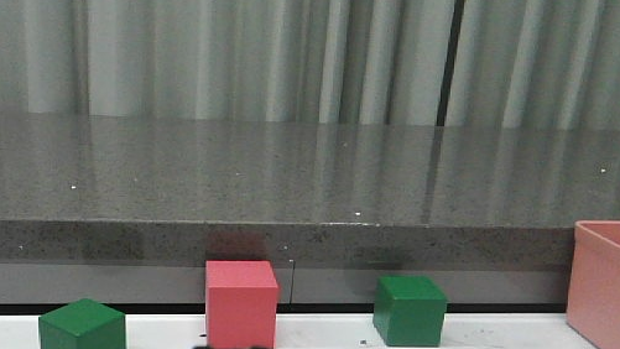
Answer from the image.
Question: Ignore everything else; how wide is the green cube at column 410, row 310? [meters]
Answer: 0.062

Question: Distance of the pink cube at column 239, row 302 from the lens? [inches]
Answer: 20.3

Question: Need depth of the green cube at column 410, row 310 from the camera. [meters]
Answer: 0.536

